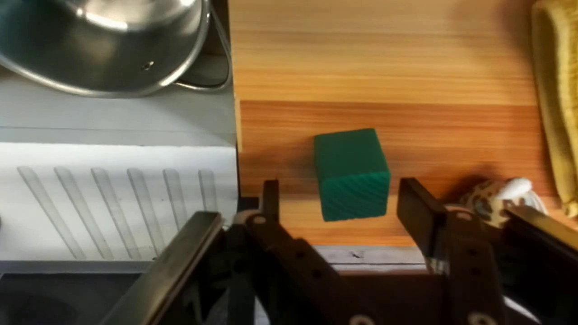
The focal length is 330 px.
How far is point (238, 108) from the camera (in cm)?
14.5
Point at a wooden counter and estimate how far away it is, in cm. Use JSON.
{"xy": [384, 54], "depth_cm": 12.9}
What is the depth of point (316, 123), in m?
0.15
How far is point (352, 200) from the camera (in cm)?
14.5
